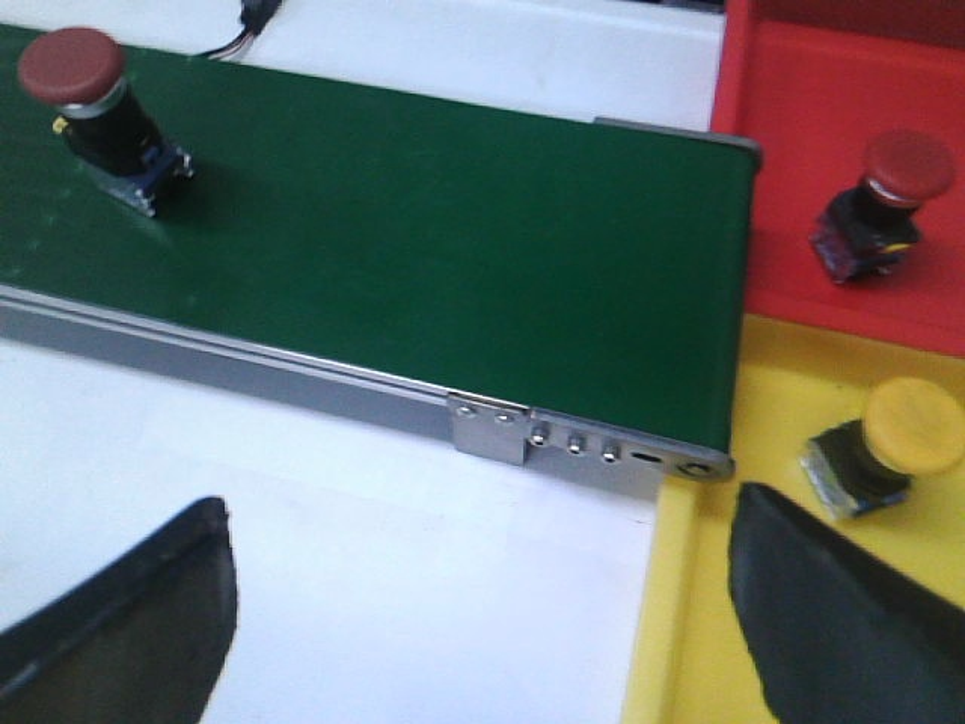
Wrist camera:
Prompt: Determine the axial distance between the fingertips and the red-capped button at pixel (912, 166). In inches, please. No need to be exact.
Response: Roughly 10 in.

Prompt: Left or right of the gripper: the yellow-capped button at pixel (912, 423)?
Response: Confirmed: right.

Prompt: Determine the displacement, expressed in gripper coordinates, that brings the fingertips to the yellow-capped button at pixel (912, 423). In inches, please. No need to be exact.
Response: It's 6 in to the right, 2 in down and 6 in forward in the gripper's frame.

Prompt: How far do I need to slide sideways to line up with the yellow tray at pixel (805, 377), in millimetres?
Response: 156 mm to the right, roughly.

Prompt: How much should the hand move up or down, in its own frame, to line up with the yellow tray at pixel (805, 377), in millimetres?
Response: The gripper's vertical error to the yellow tray at pixel (805, 377), expressed in its own frame, is 73 mm down.

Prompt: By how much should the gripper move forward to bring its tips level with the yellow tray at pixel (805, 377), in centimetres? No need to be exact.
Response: About 24 cm along the axis.

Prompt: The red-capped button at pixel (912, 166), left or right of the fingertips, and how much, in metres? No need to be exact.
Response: Best guess: 0.19 m to the right.

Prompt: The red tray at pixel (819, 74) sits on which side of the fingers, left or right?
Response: From what I can see, right.

